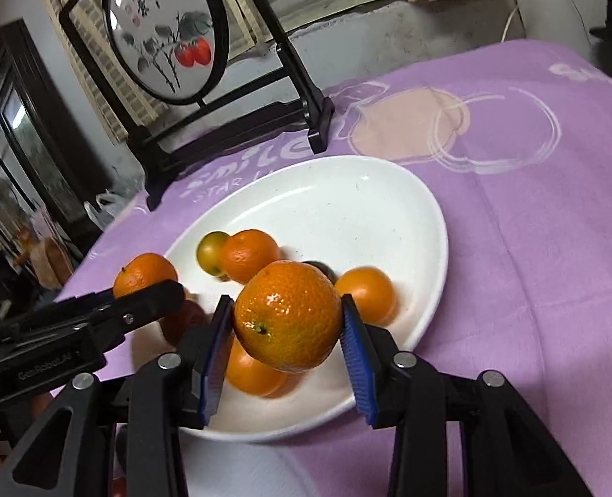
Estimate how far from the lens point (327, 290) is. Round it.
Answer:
Approx. 4 inches.
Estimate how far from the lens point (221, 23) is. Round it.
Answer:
Approx. 11 inches.
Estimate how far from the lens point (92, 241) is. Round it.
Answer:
Approx. 57 inches.
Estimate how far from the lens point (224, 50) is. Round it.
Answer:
Approx. 13 inches.
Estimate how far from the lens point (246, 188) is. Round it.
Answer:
Approx. 12 inches.
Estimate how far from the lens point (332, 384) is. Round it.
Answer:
Approx. 6 inches.
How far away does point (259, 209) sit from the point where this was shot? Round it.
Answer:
Approx. 12 inches.
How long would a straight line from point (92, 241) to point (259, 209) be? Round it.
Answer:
Approx. 65 inches.
